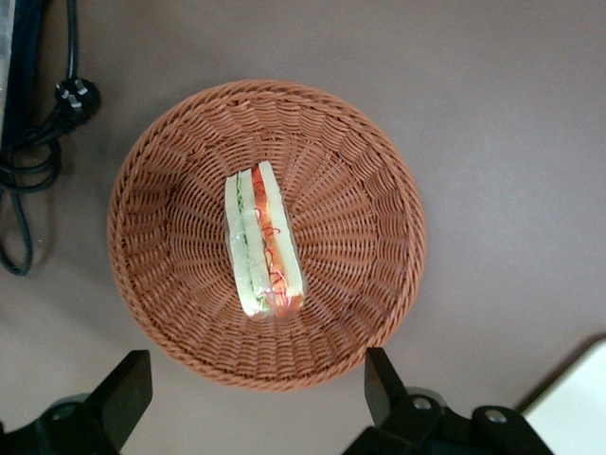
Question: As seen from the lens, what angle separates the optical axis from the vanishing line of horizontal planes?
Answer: 78 deg

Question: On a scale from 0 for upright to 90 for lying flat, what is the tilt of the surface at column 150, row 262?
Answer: 31 deg

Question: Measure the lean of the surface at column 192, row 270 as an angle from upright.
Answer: 72 deg

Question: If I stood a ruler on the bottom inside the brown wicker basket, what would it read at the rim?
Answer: 4.8 centimetres

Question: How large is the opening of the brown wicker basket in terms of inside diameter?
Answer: 27.2 centimetres

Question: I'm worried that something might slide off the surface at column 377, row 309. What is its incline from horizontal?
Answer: 59 deg

